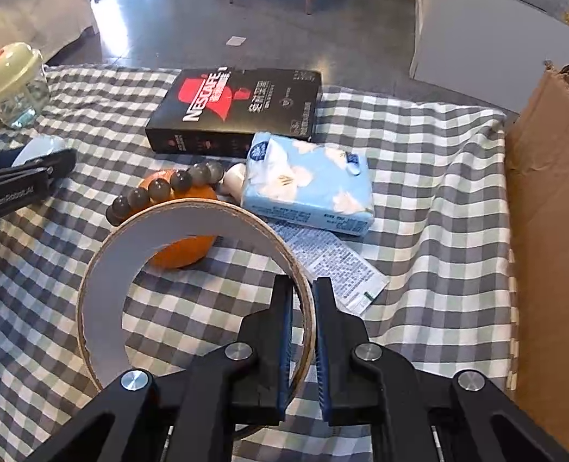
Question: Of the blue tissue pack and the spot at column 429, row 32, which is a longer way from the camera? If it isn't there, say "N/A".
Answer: the spot at column 429, row 32

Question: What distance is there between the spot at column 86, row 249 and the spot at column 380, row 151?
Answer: 8.5 inches

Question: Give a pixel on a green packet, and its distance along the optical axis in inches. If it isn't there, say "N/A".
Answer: N/A

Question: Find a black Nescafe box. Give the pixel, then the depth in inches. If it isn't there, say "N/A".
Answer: column 242, row 106, 8.8 inches

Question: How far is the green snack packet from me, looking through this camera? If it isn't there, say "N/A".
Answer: N/A

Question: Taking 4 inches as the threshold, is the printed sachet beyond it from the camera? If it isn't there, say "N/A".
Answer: yes

